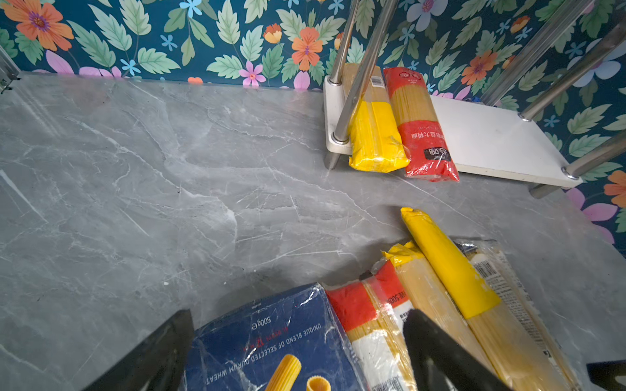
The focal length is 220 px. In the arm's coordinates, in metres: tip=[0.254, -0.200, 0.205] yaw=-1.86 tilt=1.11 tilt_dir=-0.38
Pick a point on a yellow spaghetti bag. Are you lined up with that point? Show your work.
Yellow spaghetti bag: pixel (379, 155)
Spot straight below the gripper: (276, 345)
Offset right in the picture ≈ 0.130 m
Offset up in the picture ≈ 0.216 m
Picture right, in the arm's axes = (cos(yaw), sin(yaw)) = (cos(-1.86), sin(-1.86)) = (-0.285, -0.958)
Picture up, in the arm's axes = (-sin(yaw), cos(yaw)) = (0.958, -0.285)
Move = offset right × picture right + offset up × picture up = 0.130 × (-0.285, -0.958) + 0.216 × (0.958, -0.285) = (0.170, -0.186) m
Target = tip + move = (0.254, -0.200) + (0.170, -0.186) = (0.424, -0.386) m
Distance to move = √(0.170² + (-0.186)²) = 0.252 m
Lined up (within 0.02 m)? 0.252 ≥ 0.02, so no
